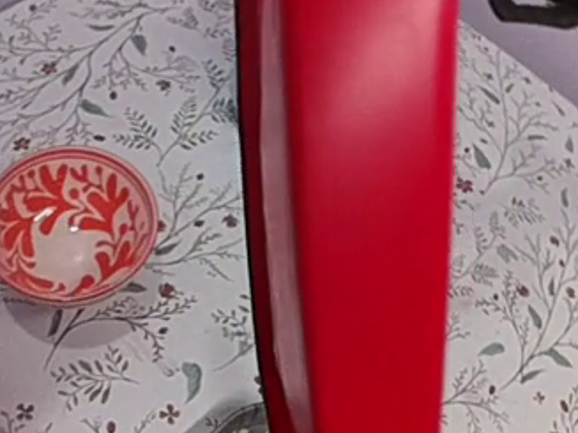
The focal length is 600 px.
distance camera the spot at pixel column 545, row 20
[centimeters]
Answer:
The depth is 30.8 cm.
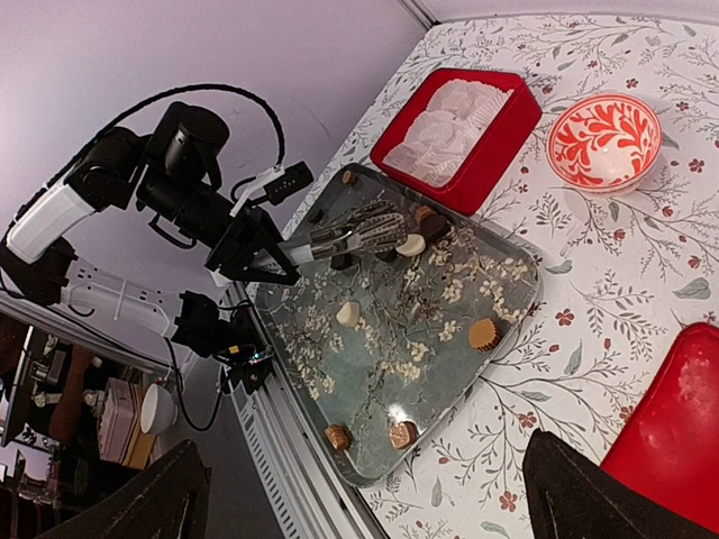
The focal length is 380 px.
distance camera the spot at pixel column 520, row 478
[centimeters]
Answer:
The depth is 27.1 cm.
